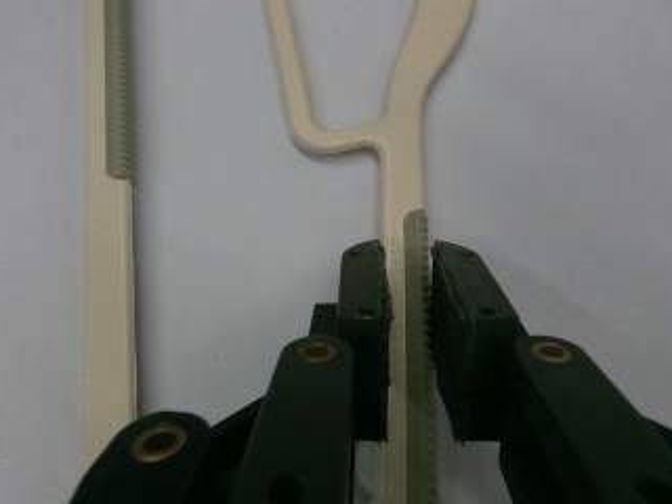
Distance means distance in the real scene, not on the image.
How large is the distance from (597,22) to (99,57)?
5.69 inches

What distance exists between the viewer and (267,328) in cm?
9.2

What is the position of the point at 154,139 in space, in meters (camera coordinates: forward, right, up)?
(0.114, -0.044, 0.027)

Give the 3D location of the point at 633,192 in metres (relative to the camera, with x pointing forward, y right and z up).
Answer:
(0.113, 0.078, 0.016)

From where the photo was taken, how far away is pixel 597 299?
10.4 centimetres

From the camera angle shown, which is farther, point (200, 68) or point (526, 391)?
point (200, 68)

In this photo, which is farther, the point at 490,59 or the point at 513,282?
the point at 490,59

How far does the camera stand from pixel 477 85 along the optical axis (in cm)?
11.3

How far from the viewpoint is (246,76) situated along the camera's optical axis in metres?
0.123

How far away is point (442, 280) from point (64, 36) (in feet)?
0.461

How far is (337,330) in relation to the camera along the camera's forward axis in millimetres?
73

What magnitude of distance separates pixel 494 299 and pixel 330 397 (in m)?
0.031

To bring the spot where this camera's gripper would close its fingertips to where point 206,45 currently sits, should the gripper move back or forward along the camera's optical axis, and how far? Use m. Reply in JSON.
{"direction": "forward", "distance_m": 0.018}

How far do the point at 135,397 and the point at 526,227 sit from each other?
3.70 inches

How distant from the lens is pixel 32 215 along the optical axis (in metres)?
0.114

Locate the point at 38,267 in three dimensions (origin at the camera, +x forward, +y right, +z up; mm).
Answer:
(116, -72, -4)

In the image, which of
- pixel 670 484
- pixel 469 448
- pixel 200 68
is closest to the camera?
pixel 670 484

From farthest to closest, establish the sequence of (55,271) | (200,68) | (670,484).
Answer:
(200,68)
(55,271)
(670,484)

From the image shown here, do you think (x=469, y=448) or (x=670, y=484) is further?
(x=469, y=448)

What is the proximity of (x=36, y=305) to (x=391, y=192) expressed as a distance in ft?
0.278

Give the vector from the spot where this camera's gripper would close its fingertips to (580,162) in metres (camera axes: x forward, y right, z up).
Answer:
(0.006, 0.048, 0.030)

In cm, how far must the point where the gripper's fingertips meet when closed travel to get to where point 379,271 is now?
2.8

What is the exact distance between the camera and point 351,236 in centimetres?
9.7

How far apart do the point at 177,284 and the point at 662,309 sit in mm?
110

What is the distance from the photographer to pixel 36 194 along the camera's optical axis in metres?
0.114

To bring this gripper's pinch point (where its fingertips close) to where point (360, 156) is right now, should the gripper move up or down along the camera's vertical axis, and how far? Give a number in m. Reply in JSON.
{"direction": "up", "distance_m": 0.028}

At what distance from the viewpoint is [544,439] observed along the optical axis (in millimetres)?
54
